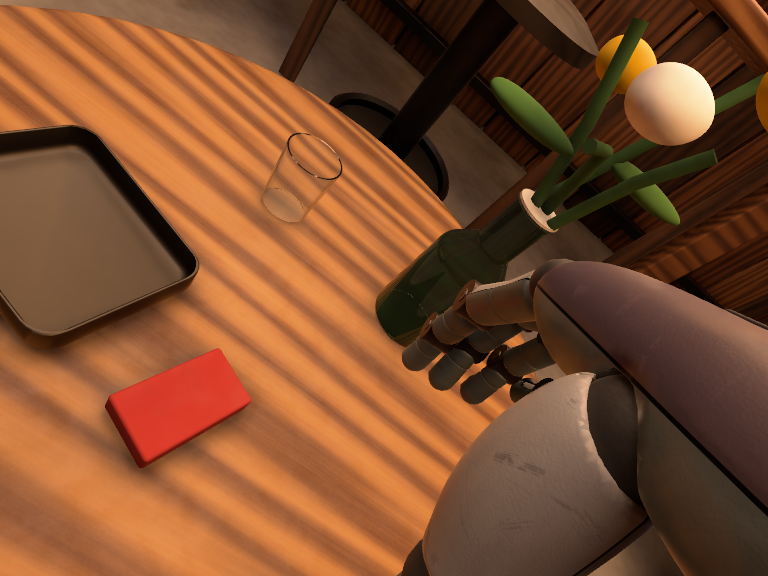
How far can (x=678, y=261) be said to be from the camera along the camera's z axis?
4.741 feet

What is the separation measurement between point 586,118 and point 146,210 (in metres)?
0.395

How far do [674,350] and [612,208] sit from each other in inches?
106.34

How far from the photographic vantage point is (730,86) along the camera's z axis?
6.612ft

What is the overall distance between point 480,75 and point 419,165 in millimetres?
1423

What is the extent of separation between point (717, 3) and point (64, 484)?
1.463 meters

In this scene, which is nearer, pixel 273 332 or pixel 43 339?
pixel 43 339

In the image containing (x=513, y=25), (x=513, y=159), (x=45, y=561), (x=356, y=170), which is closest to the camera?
(x=45, y=561)

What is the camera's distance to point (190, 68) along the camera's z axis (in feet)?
1.896

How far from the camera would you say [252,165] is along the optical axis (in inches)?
21.66

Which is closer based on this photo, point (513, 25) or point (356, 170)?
point (356, 170)

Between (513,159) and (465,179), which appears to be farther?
(513,159)

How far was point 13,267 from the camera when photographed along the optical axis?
339 millimetres

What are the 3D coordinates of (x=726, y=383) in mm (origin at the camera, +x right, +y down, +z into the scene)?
(47, 13, 62)

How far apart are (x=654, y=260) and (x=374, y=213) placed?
4.069ft

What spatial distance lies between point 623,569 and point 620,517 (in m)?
1.602

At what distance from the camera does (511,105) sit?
0.347 metres

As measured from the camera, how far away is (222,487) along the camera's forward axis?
345 millimetres

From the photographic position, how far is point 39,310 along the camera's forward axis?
334 millimetres

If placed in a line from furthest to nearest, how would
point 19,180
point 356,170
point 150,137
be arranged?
point 356,170, point 150,137, point 19,180

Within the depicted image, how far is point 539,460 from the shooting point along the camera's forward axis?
0.077 meters

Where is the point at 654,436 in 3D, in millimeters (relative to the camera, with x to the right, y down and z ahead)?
(40, 22, 66)

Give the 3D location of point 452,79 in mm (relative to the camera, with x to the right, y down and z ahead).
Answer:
(141, -429, 920)
